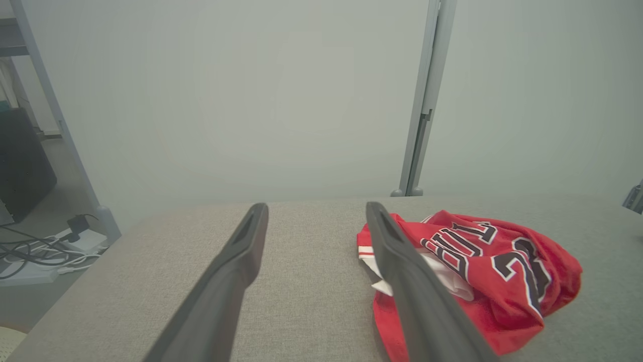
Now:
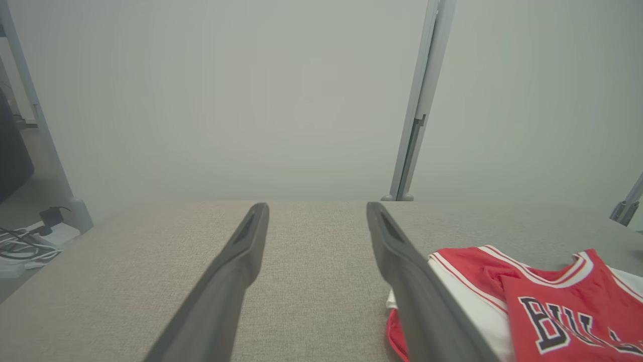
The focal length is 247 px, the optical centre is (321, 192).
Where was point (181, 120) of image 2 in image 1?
[196, 128]
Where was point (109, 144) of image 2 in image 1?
[131, 154]
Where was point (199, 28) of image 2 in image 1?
[209, 40]
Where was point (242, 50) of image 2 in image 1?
[250, 58]
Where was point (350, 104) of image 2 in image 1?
[357, 103]
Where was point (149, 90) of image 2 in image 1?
[166, 101]
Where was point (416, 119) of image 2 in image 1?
[422, 114]
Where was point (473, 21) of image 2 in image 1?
[476, 14]
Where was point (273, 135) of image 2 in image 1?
[284, 137]
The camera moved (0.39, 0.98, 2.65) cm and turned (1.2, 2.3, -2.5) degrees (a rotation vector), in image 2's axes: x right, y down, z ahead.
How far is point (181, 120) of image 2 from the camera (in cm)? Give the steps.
Same point in image 1: (196, 128)
Lens distortion: small
With the camera's turn undone = (196, 128) rotated by (-1.2, -2.3, 2.5) degrees = (187, 127)
Parallax in y = 127 - 120 = 7 px, too small to triangulate
Depth by eye ≈ 64.8 cm
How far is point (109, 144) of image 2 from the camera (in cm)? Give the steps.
Same point in image 1: (131, 154)
Lens distortion: small
With the camera's turn undone = (131, 154) rotated by (-1.2, -2.3, 2.5) degrees = (117, 149)
Parallax in x = 117 - 109 = 8 px, too small to triangulate
Depth by eye ≈ 64.8 cm
